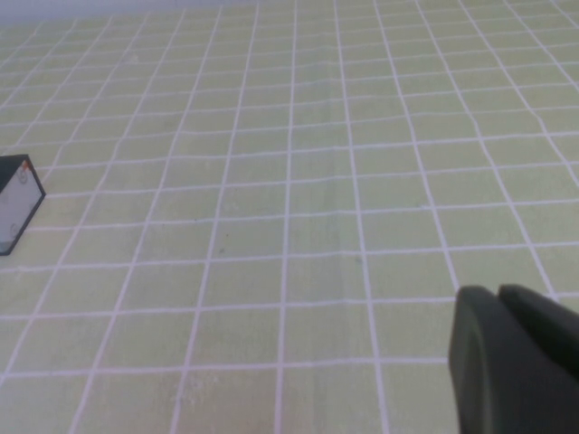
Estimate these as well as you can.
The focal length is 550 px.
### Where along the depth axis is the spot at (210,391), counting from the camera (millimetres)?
Around 277 millimetres.

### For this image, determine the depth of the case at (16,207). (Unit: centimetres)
Around 38.0 centimetres.

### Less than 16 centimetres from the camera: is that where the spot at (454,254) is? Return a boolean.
False

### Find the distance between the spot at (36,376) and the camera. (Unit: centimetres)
Around 29.5 centimetres.

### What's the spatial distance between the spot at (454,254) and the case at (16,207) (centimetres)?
Around 29.2 centimetres.

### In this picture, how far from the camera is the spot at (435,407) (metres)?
Around 0.259 metres.

